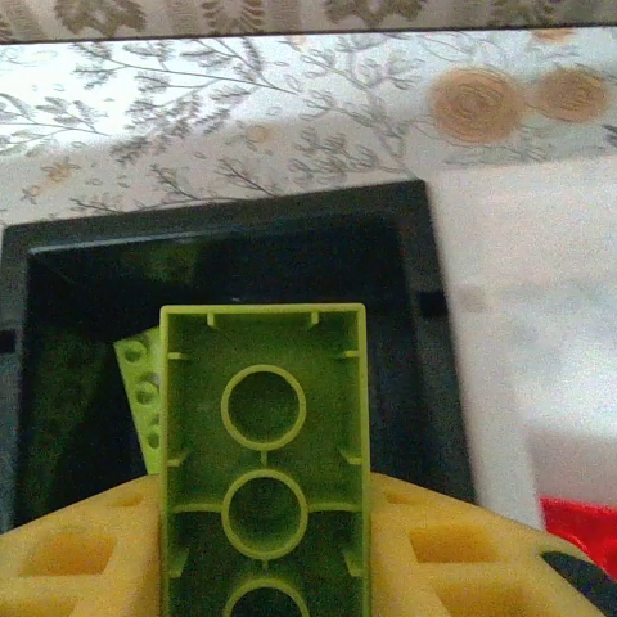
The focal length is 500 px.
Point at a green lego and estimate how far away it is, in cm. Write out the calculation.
Location: (266, 446)
Endpoints: (163, 461), (369, 460)
Size in pixels = sqrt((369 - 163)^2 + (461 - 460)^2) = 206 px
True size: about 3.1 cm
Depth = focal length * true size / size in pixels = 500 * 3.1 / 206 = 7.5 cm
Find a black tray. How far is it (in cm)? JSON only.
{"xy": [86, 283], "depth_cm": 15.5}
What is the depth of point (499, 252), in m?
0.125
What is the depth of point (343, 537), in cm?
8.1
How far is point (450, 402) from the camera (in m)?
0.117
